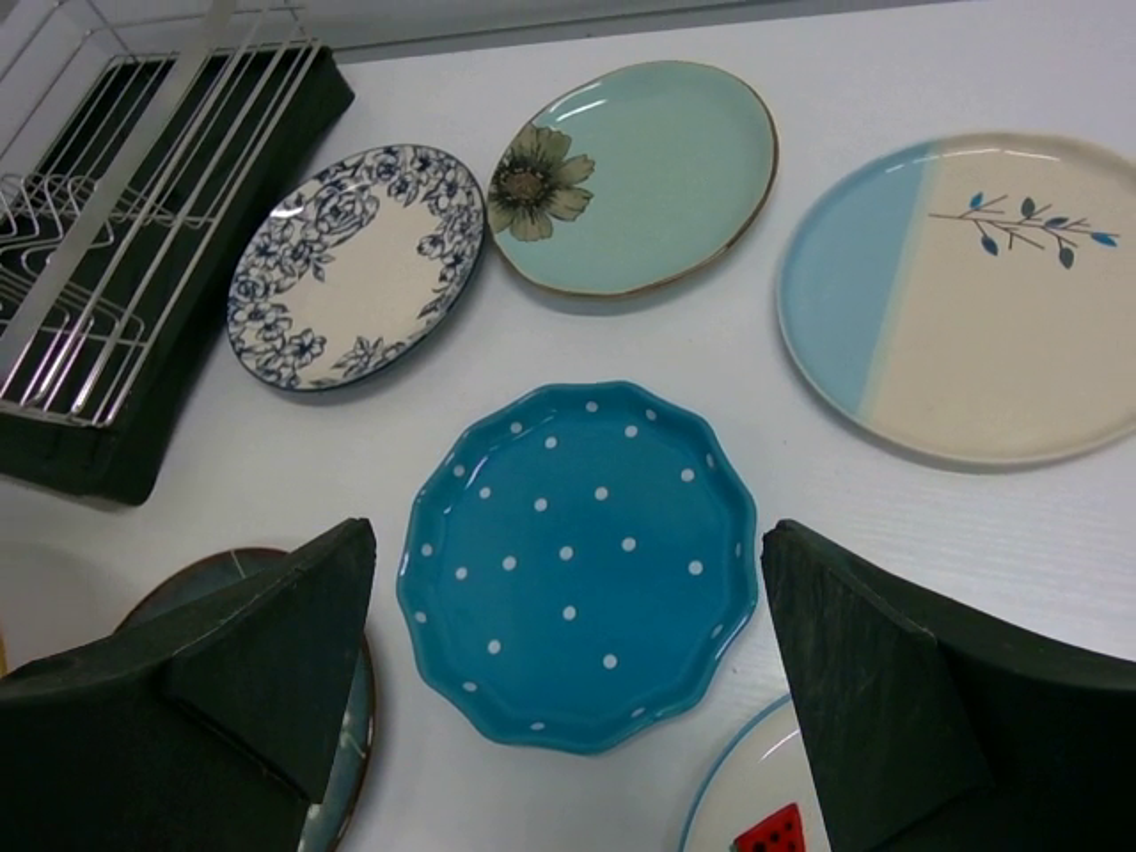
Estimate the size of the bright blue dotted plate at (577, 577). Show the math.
Real size ≈ 19.3 cm
Edges: (415, 659), (737, 479)
Size in pixels = √((737 − 415)² + (659 − 479)²) = 369 px
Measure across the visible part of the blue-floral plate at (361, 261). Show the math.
Real size ≈ 21.5 cm
Edges: (241, 362), (469, 172)
Size in pixels = √((469 − 241)² + (362 − 172)²) = 297 px
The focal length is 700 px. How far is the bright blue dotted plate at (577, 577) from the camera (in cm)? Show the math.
Depth = focal length × real size ÷ size in pixels = 700 × 19.3 ÷ 369 = 36.6 cm
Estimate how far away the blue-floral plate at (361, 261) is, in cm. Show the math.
Depth = focal length × real size ÷ size in pixels = 700 × 21.5 ÷ 297 = 50.7 cm
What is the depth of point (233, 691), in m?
0.087
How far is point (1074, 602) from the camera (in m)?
0.306
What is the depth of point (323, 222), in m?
0.556
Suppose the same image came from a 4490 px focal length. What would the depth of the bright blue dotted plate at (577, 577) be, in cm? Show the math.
Depth = focal length × real size ÷ size in pixels = 4490 × 19.3 ÷ 369 = 234.8 cm
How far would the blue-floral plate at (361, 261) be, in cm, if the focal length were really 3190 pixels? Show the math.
Depth = focal length × real size ÷ size in pixels = 3190 × 21.5 ÷ 297 = 230.9 cm
